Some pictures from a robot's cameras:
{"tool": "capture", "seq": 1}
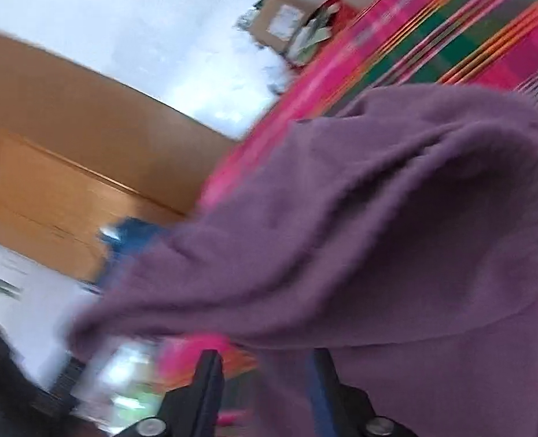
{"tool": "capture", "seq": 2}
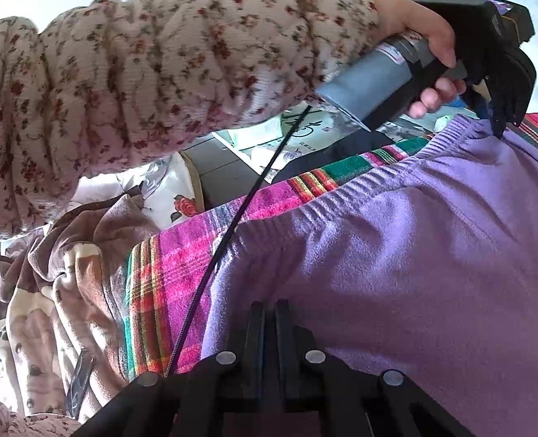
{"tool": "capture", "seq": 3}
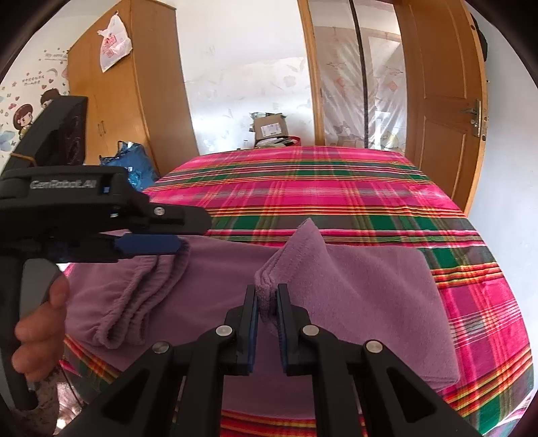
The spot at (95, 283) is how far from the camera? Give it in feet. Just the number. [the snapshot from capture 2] 1.6
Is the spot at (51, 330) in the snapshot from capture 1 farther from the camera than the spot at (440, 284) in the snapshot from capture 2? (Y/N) Y.
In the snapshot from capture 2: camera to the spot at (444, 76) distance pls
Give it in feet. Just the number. 0.4
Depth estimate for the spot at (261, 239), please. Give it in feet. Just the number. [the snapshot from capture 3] 0.9
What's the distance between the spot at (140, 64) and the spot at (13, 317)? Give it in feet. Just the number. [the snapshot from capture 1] 4.5
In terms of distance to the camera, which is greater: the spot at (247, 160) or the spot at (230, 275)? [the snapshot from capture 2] spot at (247, 160)
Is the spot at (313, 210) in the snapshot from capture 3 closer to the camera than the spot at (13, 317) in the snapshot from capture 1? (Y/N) Y.
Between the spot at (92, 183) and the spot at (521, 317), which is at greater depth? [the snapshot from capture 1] spot at (92, 183)
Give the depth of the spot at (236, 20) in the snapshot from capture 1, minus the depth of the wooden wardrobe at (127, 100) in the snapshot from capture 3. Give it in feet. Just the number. 1.4
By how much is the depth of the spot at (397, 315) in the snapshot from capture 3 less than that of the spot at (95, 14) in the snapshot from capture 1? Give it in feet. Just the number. 3.6
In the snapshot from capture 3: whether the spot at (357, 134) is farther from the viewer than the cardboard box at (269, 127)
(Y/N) Y.
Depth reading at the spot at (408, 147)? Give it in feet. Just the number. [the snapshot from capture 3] 4.4
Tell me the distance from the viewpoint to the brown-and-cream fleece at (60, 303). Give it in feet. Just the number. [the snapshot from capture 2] 1.5
